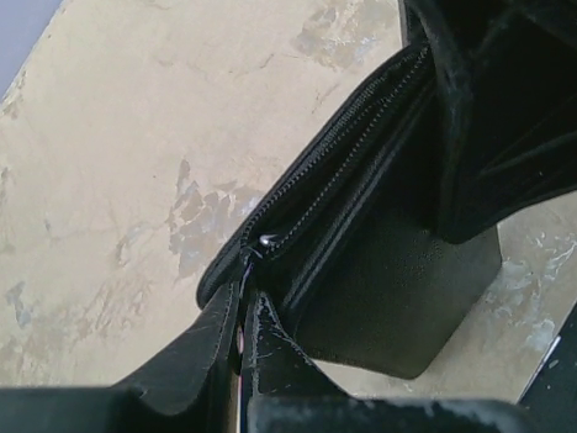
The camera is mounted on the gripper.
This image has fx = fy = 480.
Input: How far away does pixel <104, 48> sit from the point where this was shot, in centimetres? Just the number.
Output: 57.6
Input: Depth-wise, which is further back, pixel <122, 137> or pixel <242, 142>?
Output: pixel <122, 137>
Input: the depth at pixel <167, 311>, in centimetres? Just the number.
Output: 42.0
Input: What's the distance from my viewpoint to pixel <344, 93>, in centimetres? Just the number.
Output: 40.7
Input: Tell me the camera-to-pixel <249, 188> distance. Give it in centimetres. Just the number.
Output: 42.0
